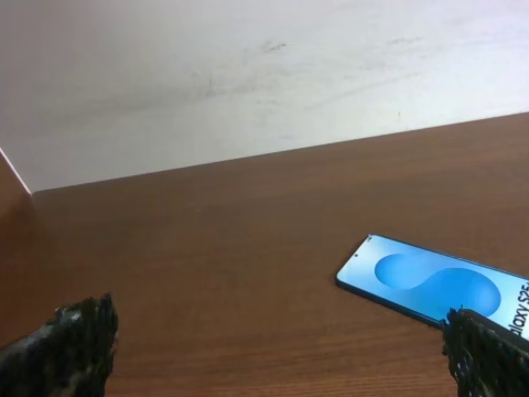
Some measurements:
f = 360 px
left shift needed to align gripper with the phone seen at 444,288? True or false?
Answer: false
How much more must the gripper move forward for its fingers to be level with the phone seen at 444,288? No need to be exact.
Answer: 7 inches
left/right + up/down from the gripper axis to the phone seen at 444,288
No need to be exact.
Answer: 5 inches right, then 5 inches down
